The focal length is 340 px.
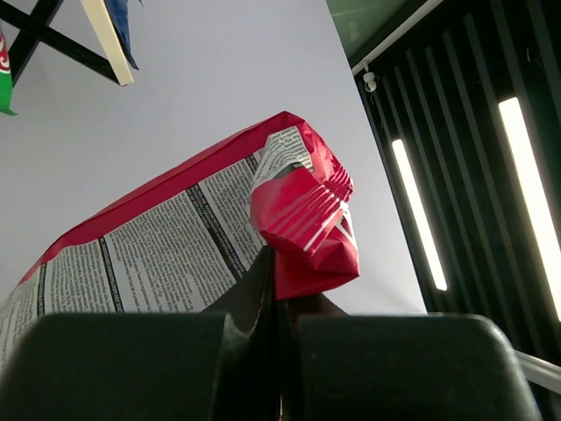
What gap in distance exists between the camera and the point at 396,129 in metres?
2.434

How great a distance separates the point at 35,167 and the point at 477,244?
2198 millimetres

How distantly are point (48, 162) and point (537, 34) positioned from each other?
177.5 centimetres

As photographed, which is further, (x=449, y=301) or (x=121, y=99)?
(x=449, y=301)

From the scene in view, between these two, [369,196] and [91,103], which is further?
[369,196]

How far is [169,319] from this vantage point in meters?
0.035

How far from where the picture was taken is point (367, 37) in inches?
80.01

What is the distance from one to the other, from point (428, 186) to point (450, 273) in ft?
2.079

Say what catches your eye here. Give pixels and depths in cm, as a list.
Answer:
- shelf (110, 44): 43.0 cm

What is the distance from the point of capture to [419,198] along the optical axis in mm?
2435

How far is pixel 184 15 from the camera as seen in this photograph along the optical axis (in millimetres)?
743

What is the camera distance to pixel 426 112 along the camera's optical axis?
2062mm

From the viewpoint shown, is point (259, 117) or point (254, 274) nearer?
point (254, 274)

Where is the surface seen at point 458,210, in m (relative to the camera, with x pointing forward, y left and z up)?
(2.101, -1.089, 0.017)

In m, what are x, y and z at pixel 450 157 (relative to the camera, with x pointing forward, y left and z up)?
(2.055, -1.023, 0.340)

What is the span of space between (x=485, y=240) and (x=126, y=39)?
6.942 ft

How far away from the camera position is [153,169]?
722 mm

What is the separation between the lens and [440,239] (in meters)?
2.374
